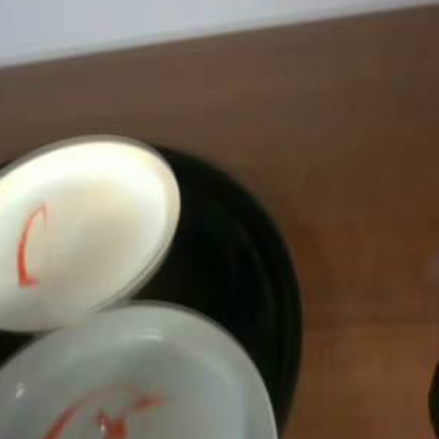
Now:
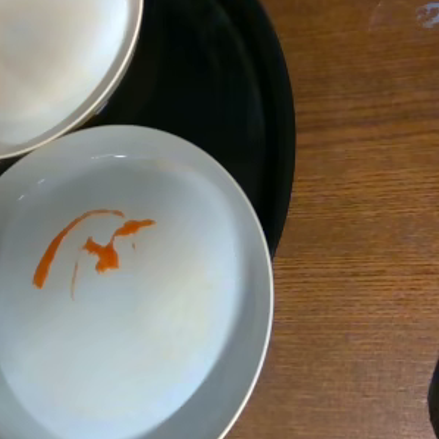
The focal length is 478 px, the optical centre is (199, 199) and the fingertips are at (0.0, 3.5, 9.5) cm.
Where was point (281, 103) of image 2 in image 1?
[289, 298]
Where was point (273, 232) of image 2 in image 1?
[282, 411]
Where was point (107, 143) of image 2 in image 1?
[134, 322]
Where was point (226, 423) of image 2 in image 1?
out of view
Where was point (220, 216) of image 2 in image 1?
[231, 394]
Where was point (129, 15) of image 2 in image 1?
[167, 226]
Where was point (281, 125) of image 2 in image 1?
[288, 316]
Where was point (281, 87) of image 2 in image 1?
[290, 286]
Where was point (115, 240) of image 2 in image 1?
[126, 413]
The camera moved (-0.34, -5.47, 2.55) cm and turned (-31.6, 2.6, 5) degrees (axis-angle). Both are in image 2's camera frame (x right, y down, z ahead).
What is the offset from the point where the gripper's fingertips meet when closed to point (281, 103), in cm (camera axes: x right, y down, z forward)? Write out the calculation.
Match in image 1: (289, 298)
Lens distortion: small
Without the rotation = (289, 298) rotated by (31.6, -2.6, -5) degrees = (266, 19)
Shift in y = 19 - 103 = -84 px
Pixels from centre = 19 - 199 = -180 px
Depth = (focal length * move down - pixels from centre * move ahead) / shift = (478 * (-5.47) - (-180) * 2.55) / (-84) = (-2614.66 - (-459)) / (-84) = -2155.66 / (-84) = 25.7 cm
Right of the camera = (x - centre x) * depth / focal length = (281 - 199) * 25.7 / 478 = 4.4 cm
Down from the camera = (y - centre y) * depth / focal length = (103 - 199) * 25.7 / 478 = -5.2 cm
From the fingertips = (right, down, depth) - fingertips = (4.4, -5.2, 25.7) - (0.0, 3.5, 9.5) = (4.4, -8.7, 16.2) cm
Would the fingertips close on that exact spot? no
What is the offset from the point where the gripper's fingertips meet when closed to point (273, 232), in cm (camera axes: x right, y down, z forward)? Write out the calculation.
Match in image 1: (282, 411)
Lens distortion: small
Without the rotation = (282, 411) rotated by (31.6, -2.6, -5) degrees = (260, 128)
Shift in y = 128 - 232 = -104 px
Pixels from centre = 128 - 199 = -71 px
Depth = (focal length * move down - pixels from centre * move ahead) / shift = (478 * (-5.47) - (-71) * 2.55) / (-104) = (-2614.66 - (-181.05)) / (-104) = -2433.61 / (-104) = 23.4 cm
Right of the camera = (x - centre x) * depth / focal length = (273 - 199) * 23.4 / 478 = 3.6 cm
Down from the camera = (y - centre y) * depth / focal length = (232 - 199) * 23.4 / 478 = 1.6 cm
From the fingertips = (right, down, depth) - fingertips = (3.6, 1.6, 23.4) - (0.0, 3.5, 9.5) = (3.6, -1.9, 13.9) cm
Would the fingertips close on that exact spot? no
